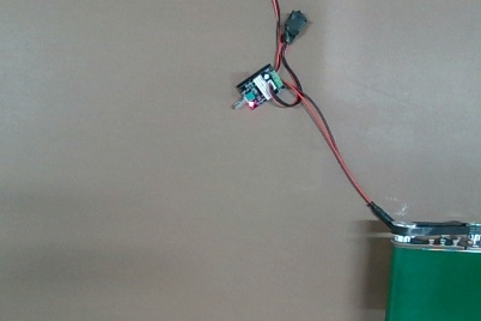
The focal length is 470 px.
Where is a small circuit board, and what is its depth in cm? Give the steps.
Pixel: (257, 89)
Endpoints: (234, 105), (277, 76)
Apparent size = √((277 − 234)² + (105 − 76)²) = 52 px
Real size ≈ 6.3 cm
Distance from the camera = focal length × real size / apparent size = 470 × 6.3 / 52 = 56.9 cm
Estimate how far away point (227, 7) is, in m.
0.56
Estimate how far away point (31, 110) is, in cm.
55.8
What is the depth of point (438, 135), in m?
0.58
